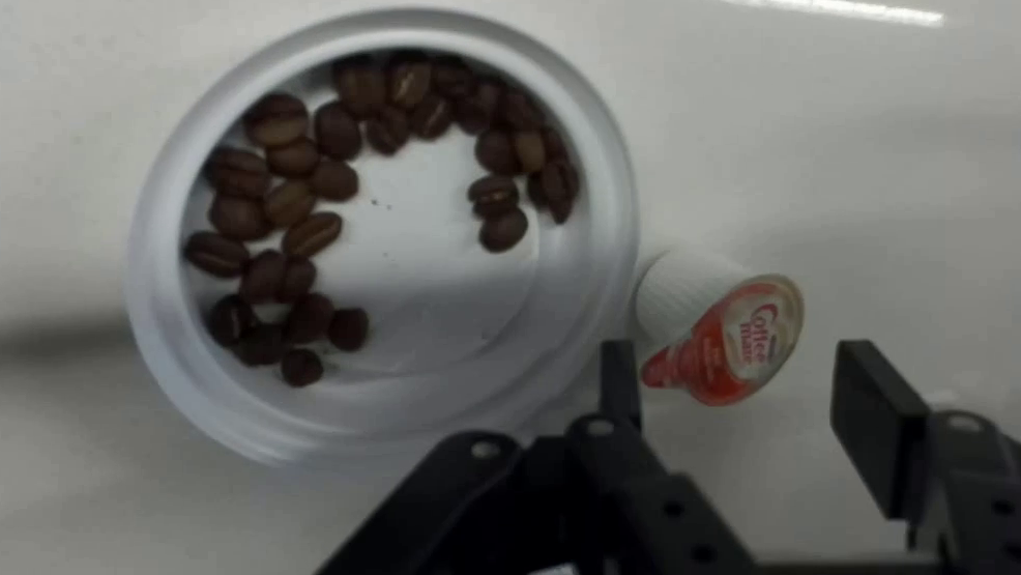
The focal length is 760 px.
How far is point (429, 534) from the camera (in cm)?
9.8
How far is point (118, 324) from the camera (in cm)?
13.4
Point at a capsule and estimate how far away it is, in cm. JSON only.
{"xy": [763, 328], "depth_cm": 17.7}
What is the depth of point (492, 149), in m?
0.15
